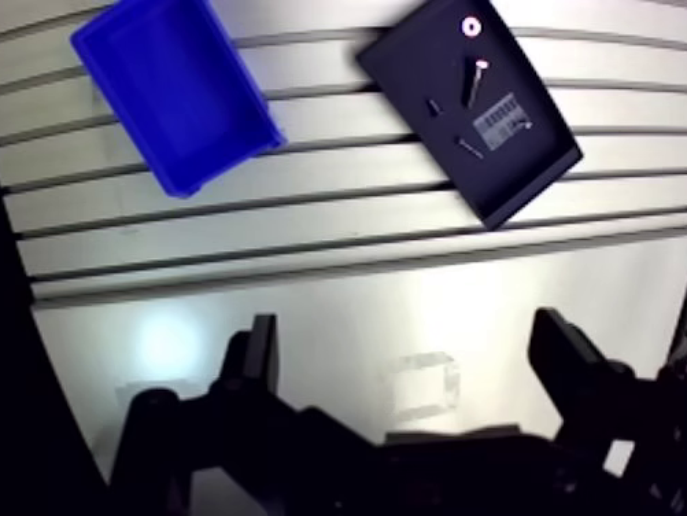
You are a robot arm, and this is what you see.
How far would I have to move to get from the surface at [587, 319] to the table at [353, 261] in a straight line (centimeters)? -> 30.3 centimeters.
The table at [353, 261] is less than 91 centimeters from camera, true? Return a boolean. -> True
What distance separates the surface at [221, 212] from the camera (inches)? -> 19.2 inches.
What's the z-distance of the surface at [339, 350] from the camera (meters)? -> 0.558 meters.
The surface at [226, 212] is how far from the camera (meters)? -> 0.487 meters.
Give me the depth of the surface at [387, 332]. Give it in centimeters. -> 55.6 centimeters.
